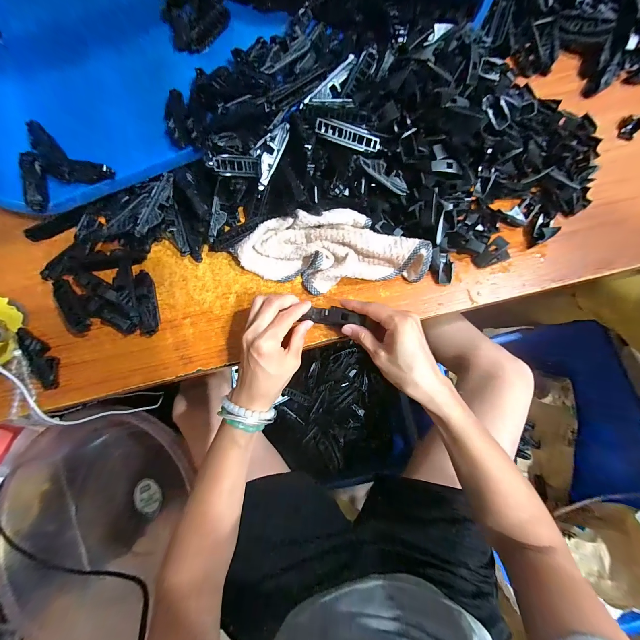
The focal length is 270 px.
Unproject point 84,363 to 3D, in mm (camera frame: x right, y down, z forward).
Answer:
(-281, 52, 326)

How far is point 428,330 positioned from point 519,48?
0.434m

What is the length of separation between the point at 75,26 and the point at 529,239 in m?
0.681

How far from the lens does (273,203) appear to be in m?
0.344

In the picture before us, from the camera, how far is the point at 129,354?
1.069 ft

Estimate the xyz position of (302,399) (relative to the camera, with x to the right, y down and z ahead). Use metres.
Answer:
(-0.041, 0.183, 0.629)

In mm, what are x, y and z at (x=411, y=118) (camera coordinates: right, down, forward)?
(106, -232, 316)

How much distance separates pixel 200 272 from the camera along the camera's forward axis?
348 millimetres

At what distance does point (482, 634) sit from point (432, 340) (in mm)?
369

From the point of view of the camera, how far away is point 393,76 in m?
0.311

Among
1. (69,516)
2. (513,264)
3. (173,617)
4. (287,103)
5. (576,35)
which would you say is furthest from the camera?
(69,516)

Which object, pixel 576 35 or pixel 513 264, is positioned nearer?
pixel 513 264

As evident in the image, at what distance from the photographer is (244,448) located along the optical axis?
291 mm

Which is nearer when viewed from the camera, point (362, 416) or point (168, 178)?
point (168, 178)

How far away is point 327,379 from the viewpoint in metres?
0.644

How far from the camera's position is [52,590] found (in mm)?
526

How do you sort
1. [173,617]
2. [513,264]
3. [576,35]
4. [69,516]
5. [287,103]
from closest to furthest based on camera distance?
[173,617]
[287,103]
[513,264]
[576,35]
[69,516]

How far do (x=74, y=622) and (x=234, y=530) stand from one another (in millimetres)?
600

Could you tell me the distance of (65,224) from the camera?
354mm

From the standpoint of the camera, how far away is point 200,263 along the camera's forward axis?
0.348m

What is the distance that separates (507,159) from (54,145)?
1.798 feet

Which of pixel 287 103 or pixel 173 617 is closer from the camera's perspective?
pixel 173 617

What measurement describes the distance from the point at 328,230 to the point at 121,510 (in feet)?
2.221
